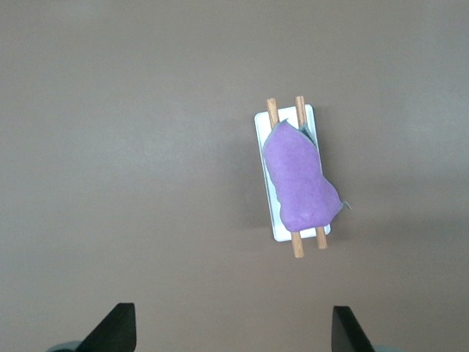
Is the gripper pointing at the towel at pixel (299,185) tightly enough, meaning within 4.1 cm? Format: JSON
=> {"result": false}
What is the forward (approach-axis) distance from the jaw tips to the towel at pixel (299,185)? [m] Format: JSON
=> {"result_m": 0.341}
